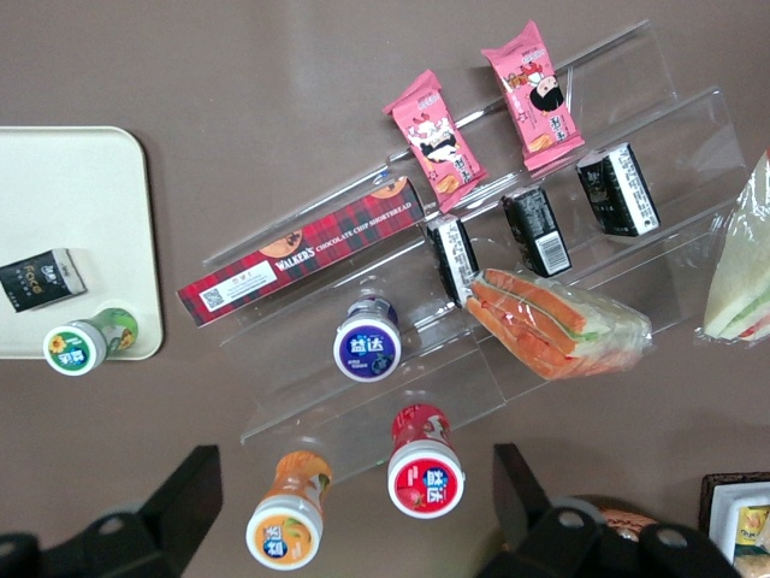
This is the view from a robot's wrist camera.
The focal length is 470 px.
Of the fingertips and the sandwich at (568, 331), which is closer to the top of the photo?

the sandwich at (568, 331)

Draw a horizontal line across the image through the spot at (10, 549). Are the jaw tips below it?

no

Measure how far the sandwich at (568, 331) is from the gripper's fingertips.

approx 17.3 cm

